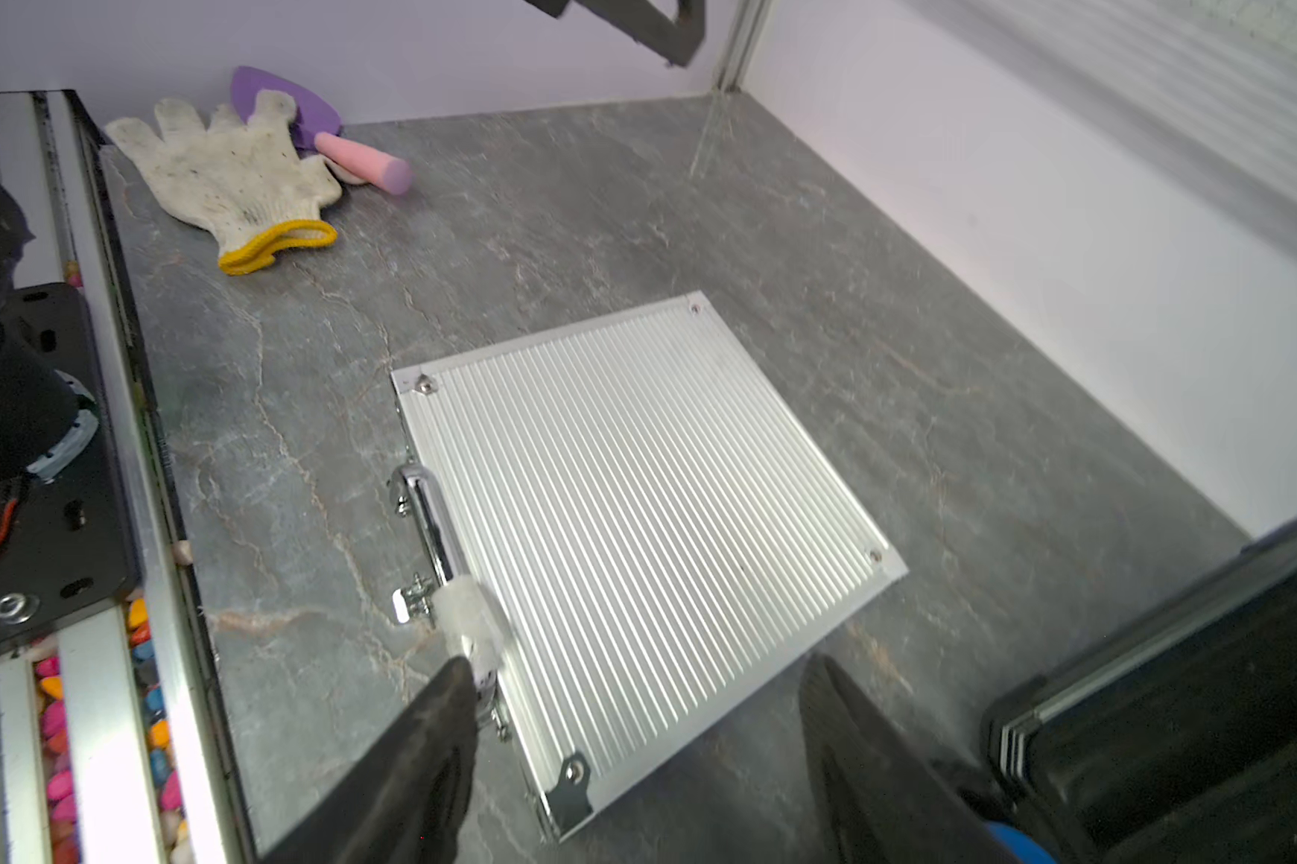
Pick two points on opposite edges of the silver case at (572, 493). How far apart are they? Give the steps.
Physical size ~ 26.3 cm
Endpoints: (466, 352), (733, 708)
Size in the image = sqrt((733 - 466)**2 + (708 - 352)**2) = 445 px
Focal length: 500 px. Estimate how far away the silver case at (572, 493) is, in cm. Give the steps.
Distance = focal length * physical size / size in the image = 500 * 26.3 / 445 = 29.6 cm
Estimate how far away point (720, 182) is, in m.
0.569
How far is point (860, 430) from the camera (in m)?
0.406
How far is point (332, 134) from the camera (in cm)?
41.1
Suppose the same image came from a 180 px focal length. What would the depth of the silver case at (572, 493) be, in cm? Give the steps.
Distance = focal length * physical size / size in the image = 180 * 26.3 / 445 = 10.6 cm
